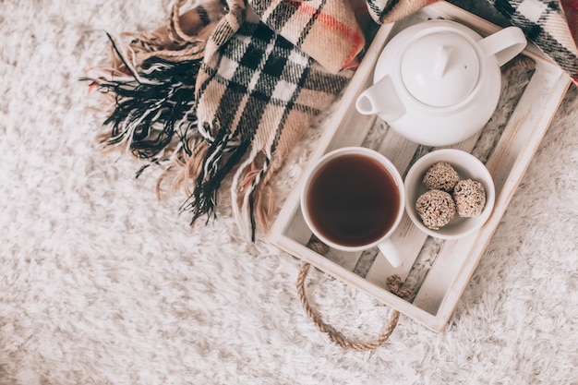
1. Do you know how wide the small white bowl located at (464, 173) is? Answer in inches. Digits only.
4
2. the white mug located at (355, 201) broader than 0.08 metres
Yep
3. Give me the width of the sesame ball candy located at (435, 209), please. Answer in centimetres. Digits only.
4
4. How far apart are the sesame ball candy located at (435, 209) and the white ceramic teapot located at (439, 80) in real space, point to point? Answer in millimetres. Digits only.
152
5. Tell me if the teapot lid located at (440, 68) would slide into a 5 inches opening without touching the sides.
Yep
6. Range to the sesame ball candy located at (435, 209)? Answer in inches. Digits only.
36
